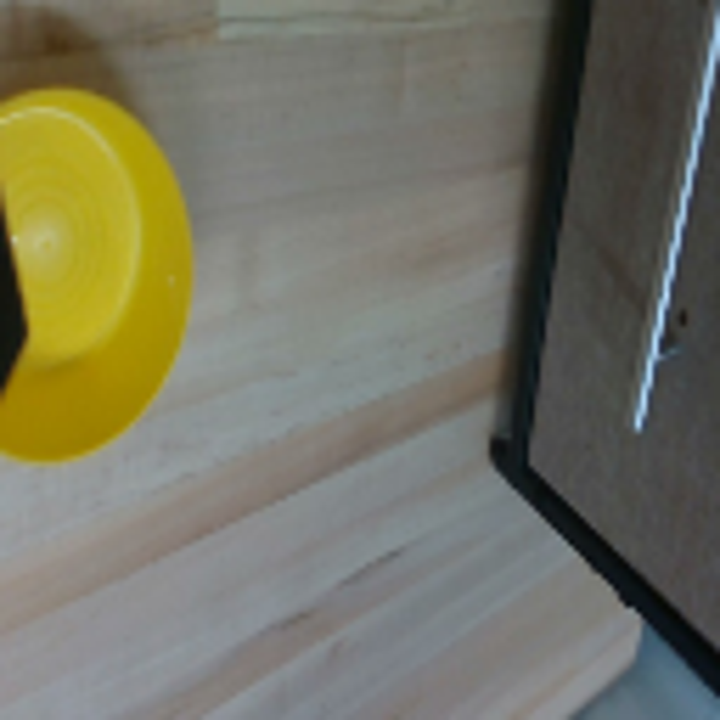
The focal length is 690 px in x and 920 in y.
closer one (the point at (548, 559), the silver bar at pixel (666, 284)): the silver bar at pixel (666, 284)
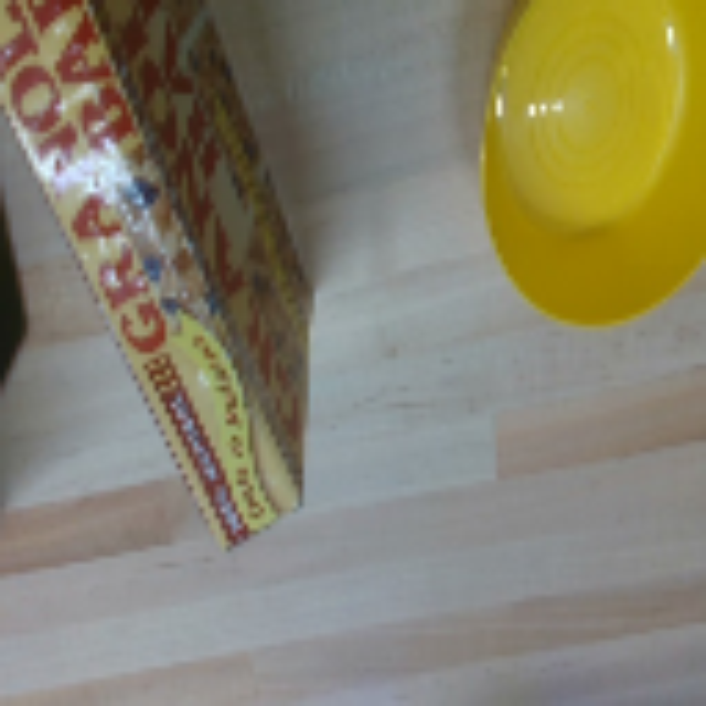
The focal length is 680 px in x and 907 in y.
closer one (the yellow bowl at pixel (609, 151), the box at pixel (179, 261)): the box
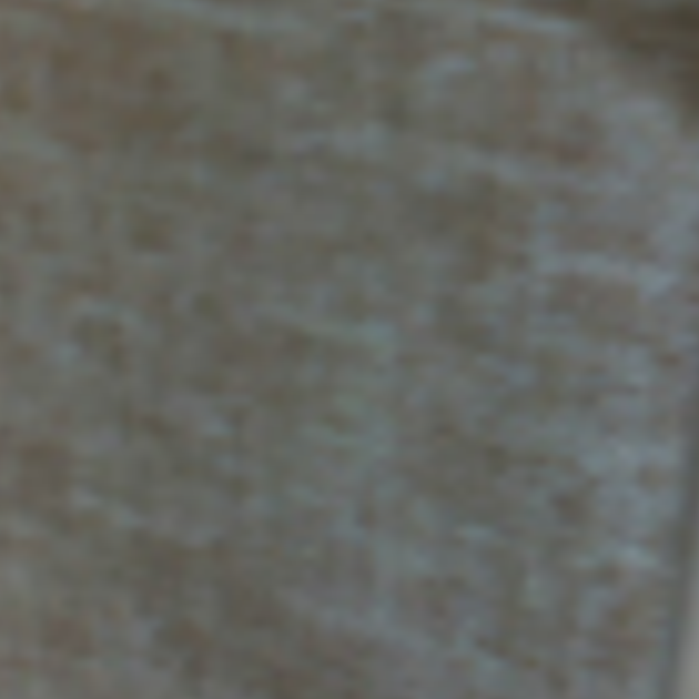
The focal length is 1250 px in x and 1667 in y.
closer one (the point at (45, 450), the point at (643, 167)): the point at (643, 167)
